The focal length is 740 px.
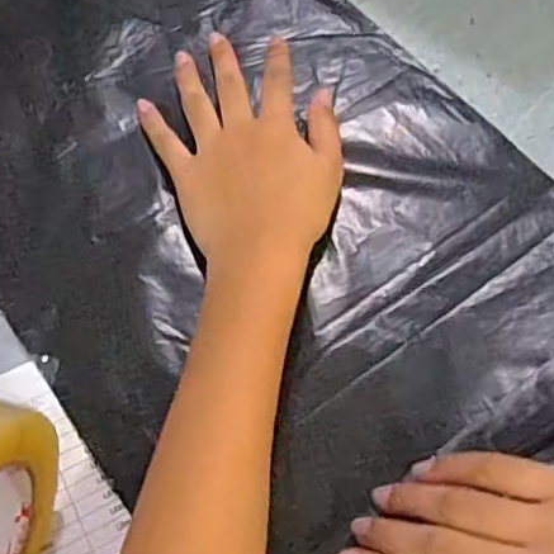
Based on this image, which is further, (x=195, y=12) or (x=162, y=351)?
(x=195, y=12)

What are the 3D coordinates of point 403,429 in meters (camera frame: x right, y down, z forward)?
(0.060, 0.072, 0.349)

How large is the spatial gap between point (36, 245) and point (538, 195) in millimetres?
272

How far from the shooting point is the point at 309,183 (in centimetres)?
36.9

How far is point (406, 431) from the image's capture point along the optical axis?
34.9 cm

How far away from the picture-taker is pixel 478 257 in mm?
385

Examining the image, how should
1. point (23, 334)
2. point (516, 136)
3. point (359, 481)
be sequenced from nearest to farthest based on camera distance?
point (359, 481)
point (23, 334)
point (516, 136)

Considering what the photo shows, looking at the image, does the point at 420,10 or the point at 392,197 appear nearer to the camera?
the point at 392,197

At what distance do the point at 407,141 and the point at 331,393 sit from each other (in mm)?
154

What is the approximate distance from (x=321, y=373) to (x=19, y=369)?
150 millimetres

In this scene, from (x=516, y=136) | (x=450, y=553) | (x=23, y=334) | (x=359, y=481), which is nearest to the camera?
(x=450, y=553)

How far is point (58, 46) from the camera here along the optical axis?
0.452m

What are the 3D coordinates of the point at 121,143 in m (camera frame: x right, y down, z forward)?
(-0.089, -0.076, 0.419)

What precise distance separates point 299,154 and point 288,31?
117mm

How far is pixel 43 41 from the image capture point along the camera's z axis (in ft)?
1.488

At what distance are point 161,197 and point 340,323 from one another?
12.1 centimetres

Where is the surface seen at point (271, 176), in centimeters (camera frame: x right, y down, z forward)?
(-0.3, -4.9, 36.0)

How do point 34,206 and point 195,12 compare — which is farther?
point 195,12

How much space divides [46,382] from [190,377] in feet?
0.287

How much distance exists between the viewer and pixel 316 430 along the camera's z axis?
1.145 ft

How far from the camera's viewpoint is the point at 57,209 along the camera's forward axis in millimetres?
403

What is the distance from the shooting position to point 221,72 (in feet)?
1.413

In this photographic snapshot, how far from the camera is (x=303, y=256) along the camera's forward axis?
355 millimetres
